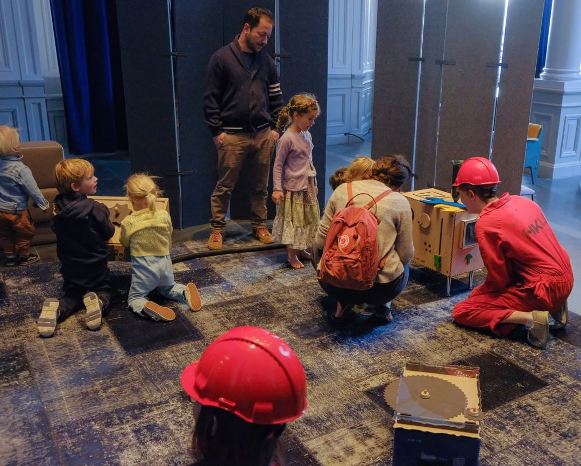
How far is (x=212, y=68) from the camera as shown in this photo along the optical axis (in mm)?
4125

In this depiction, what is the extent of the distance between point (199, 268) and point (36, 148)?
147 centimetres

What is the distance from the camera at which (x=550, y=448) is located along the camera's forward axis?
7.59 feet

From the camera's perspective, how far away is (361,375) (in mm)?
2811

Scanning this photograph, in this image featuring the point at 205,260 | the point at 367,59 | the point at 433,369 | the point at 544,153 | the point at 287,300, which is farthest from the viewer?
the point at 367,59

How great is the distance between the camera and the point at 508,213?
9.93 ft

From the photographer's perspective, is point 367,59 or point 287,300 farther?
point 367,59

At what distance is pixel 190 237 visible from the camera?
15.5 feet

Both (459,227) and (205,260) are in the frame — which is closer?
(459,227)

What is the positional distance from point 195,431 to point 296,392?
25 centimetres

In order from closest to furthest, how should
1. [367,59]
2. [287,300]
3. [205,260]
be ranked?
[287,300]
[205,260]
[367,59]

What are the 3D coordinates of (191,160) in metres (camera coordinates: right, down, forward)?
(-0.77, -0.56, 4.84)

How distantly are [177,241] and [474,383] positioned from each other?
9.82 ft

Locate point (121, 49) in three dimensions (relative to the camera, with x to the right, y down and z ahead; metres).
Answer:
(-1.23, -1.34, 4.57)

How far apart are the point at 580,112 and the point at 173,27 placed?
184 inches

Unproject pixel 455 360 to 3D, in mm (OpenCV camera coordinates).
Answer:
(779, 602, 2941)

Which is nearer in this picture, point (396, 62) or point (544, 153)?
point (396, 62)

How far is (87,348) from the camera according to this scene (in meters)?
3.04

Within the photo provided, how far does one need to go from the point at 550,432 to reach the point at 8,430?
209cm

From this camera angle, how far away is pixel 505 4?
161 inches

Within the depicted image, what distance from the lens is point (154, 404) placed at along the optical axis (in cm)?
259

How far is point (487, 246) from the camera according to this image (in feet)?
10.0

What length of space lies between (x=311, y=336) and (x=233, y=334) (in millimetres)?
1733
